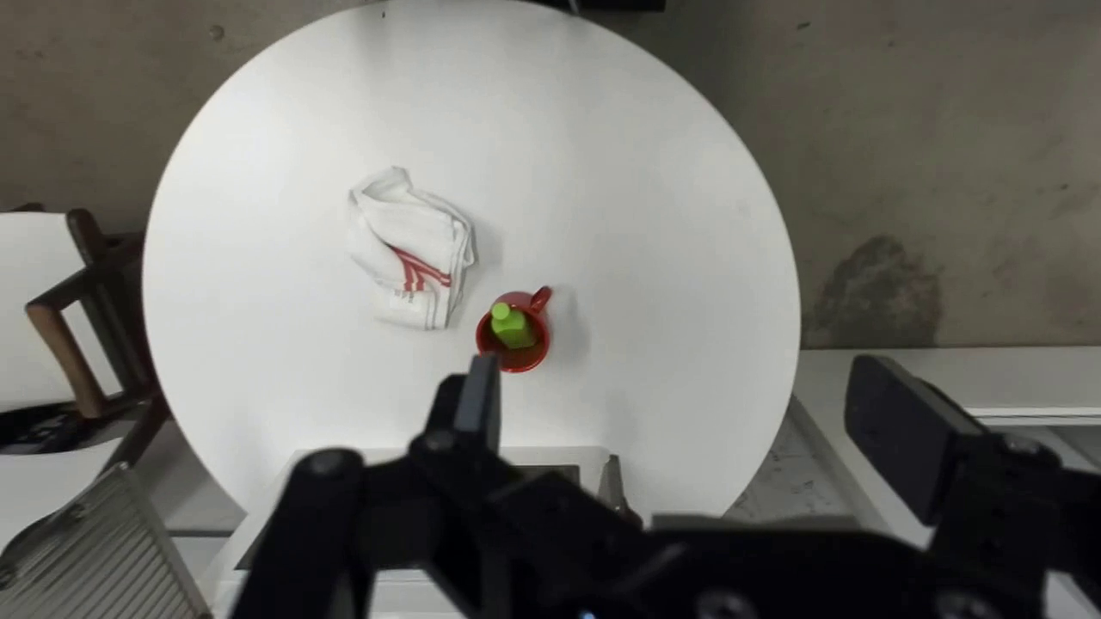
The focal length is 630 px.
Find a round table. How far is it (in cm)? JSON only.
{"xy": [655, 214], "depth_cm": 57.4}
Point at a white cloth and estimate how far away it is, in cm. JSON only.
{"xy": [414, 236], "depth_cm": 55.8}
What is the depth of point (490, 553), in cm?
9.6
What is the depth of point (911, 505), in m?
0.134
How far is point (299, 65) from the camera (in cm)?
54.2
